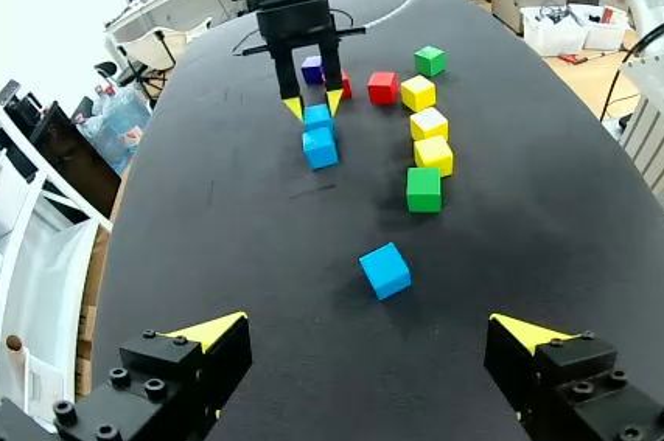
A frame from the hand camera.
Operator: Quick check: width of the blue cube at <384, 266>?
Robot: About 1.2 inches
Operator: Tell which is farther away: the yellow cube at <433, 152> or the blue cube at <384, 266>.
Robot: The yellow cube
